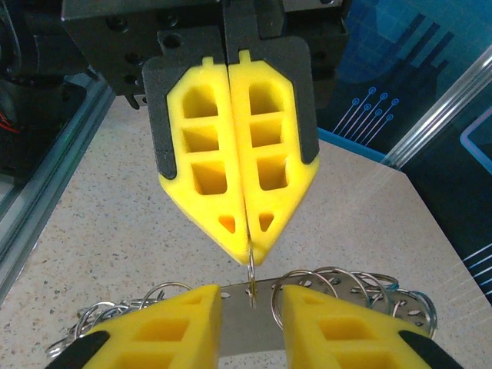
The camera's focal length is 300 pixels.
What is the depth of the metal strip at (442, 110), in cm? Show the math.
True size ~ 5.4 cm
Endpoints: (435, 103), (451, 119)
Size in the image = sqrt((451 - 435)**2 + (119 - 103)**2) = 23 px
Distance from the camera = focal length * true size / size in the image = 300 * 5.4 / 23 = 70.4 cm
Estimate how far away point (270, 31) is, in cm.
9.5
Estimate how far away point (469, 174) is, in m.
0.66
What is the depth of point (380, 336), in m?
0.06
